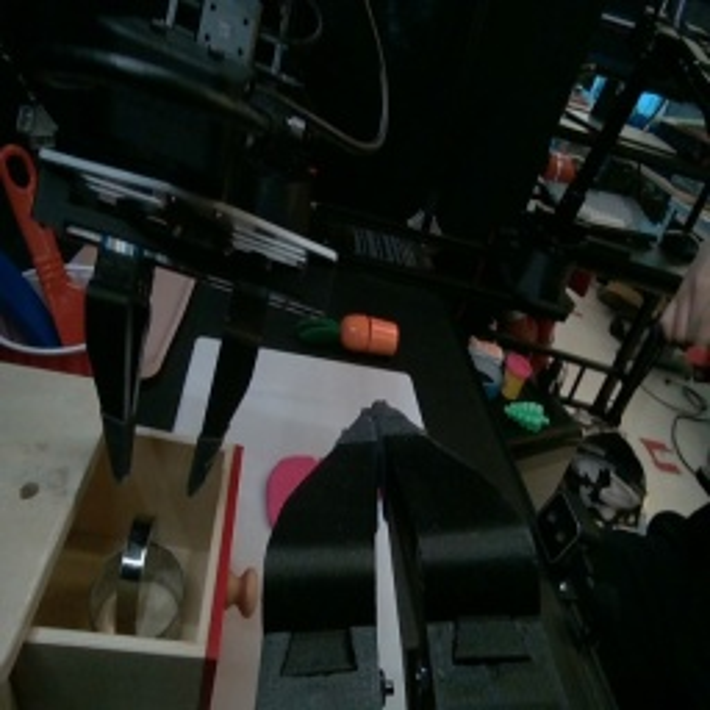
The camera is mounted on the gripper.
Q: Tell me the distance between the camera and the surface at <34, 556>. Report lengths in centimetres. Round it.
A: 18 cm
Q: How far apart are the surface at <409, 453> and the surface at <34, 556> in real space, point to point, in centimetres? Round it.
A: 18 cm
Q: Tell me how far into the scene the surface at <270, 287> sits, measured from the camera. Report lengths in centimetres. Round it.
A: 21 cm
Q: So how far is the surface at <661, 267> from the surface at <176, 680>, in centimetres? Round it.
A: 96 cm
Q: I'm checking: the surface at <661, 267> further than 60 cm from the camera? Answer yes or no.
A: yes
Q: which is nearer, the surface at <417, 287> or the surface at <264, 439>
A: the surface at <264, 439>
